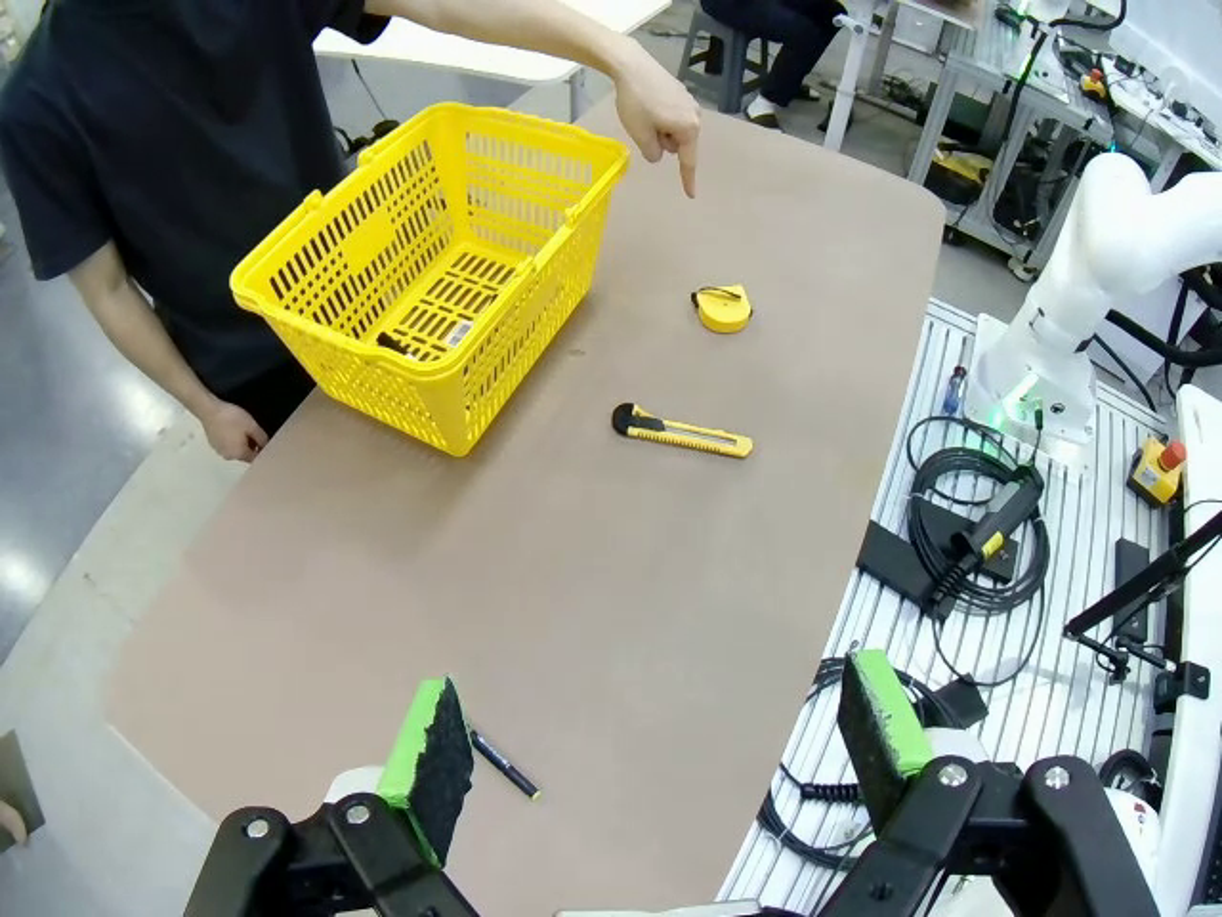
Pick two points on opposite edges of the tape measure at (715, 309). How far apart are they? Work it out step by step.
True span ≈ 6.5 cm
Edge pixels: (695, 309), (751, 309)
Span in the image = 751 − 695 = 56 px
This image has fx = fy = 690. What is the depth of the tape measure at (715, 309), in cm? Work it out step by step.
Distance = focal length × true span / span in the image = 690 × 6.5 / 56 = 80.1 cm
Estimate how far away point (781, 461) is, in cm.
69.3
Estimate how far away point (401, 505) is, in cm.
65.4
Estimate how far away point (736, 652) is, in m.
0.59
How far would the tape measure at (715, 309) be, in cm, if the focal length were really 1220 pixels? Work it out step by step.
Distance = focal length × true span / span in the image = 1220 × 6.5 / 56 = 141.6 cm
